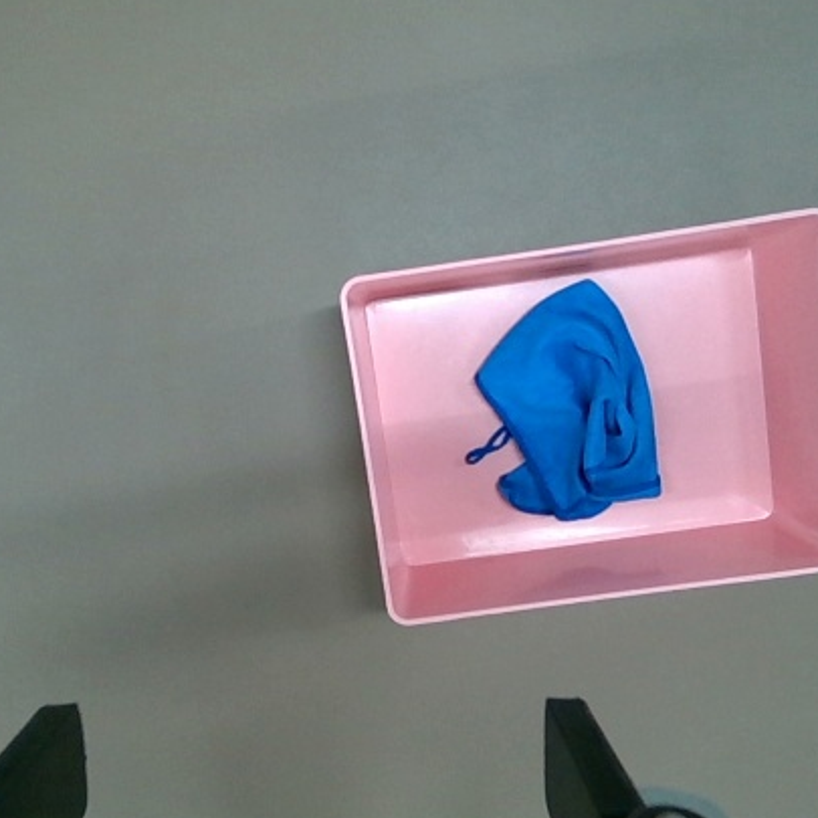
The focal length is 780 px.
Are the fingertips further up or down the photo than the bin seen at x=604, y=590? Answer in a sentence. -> The fingertips are further down in the photo.
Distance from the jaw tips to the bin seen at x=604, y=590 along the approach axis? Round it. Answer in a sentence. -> Moving straight along its axis, the tool tip reaches the level of the bin after 38 cm.
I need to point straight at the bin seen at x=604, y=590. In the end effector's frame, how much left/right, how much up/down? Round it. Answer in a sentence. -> Aligning the claw with the bin seen at x=604, y=590 in the end effector's frame takes 18 cm right and 10 cm down.
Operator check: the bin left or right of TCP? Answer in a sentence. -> Relative to the gripper, the bin is on the right.
